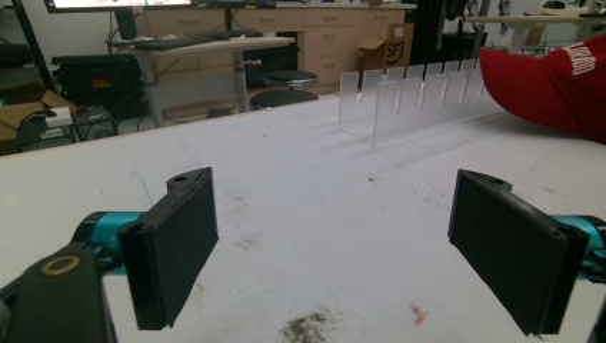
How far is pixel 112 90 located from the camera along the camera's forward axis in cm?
238.8

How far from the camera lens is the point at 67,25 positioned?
240.1 centimetres

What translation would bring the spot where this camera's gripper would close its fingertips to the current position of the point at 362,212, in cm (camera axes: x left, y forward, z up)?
(-3.5, 12.0, -2.3)

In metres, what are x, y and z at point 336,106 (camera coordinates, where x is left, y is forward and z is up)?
(-0.052, 0.484, 0.102)

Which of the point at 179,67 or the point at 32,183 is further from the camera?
the point at 179,67

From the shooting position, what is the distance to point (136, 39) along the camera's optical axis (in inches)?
59.24

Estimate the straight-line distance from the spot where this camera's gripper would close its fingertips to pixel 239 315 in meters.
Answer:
0.088

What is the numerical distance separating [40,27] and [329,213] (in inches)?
122.10

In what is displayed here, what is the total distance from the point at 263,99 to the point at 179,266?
4.616ft

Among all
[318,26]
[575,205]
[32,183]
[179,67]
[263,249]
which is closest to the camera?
[263,249]

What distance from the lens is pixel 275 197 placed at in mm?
253

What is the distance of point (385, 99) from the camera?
0.331 m

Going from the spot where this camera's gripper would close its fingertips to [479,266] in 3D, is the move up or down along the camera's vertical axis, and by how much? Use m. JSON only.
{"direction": "down", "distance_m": 0.019}

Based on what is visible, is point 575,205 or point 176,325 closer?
point 176,325

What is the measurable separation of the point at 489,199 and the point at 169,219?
0.081 m

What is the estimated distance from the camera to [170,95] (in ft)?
5.962

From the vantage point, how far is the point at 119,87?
2.389 metres

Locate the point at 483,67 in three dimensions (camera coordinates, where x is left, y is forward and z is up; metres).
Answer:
(-0.229, 0.390, 0.131)

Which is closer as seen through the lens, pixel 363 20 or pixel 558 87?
pixel 558 87

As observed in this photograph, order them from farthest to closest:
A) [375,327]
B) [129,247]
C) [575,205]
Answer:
[575,205], [375,327], [129,247]

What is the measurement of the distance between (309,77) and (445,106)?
1.510 m

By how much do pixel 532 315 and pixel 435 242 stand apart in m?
0.141

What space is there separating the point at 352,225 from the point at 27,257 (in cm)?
21.0

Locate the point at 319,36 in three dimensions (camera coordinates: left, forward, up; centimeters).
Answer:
(-15.1, 288.2, 125.8)

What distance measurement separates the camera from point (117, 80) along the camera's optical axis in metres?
2.366

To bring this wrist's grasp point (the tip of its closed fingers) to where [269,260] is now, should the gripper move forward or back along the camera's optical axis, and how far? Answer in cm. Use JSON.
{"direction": "forward", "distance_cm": 7.6}

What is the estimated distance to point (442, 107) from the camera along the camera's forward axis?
38.6 cm
